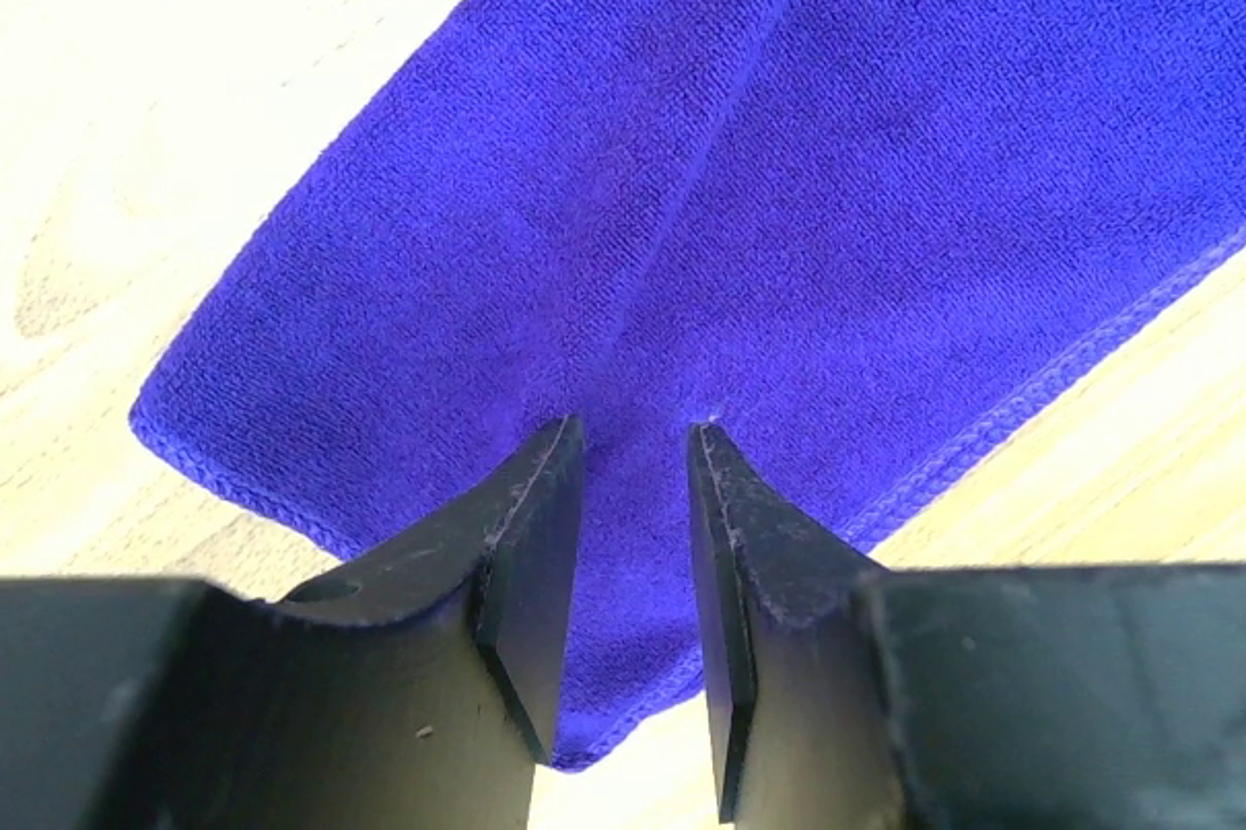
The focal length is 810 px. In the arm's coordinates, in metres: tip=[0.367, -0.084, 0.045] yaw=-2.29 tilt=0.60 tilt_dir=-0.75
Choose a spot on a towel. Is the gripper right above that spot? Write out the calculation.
Towel: at (629, 462)
Where the gripper would land: (635, 390)
Offset right in the picture ≈ -0.002 m
Offset up in the picture ≈ -0.016 m
Picture right, in the arm's axes = (cos(yaw), sin(yaw)) = (cos(-2.29), sin(-2.29)) = (-0.659, -0.752)
Picture up, in the arm's axes = (-sin(yaw), cos(yaw)) = (0.752, -0.659)
Move = offset right × picture right + offset up × picture up = -0.002 × (-0.659, -0.752) + (-0.016) × (0.752, -0.659) = (-0.011, 0.012) m
Goal = tip + move = (0.367, -0.084) + (-0.011, 0.012) = (0.356, -0.072) m
Length of the move = √((-0.011)² + 0.012²) = 0.016 m
Lined up (within 0.02 m)? 0.016 < 0.02, so yes
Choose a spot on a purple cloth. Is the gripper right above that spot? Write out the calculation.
Purple cloth: at (866, 151)
Where the gripper would land: (635, 390)
Offset right in the picture ≈ 0.047 m
Offset up in the picture ≈ 0.050 m
Picture right, in the arm's axes = (cos(yaw), sin(yaw)) = (cos(-2.29), sin(-2.29)) = (-0.659, -0.752)
Picture up, in the arm's axes = (-sin(yaw), cos(yaw)) = (0.752, -0.659)
Move = offset right × picture right + offset up × picture up = 0.047 × (-0.659, -0.752) + 0.050 × (0.752, -0.659) = (0.007, -0.068) m
Goal = tip + move = (0.367, -0.084) + (0.007, -0.068) = (0.374, -0.152) m
Length of the move = √(0.007² + (-0.068)²) = 0.068 m
Lined up (within 0.02 m)? 0.068 ≥ 0.02, so no
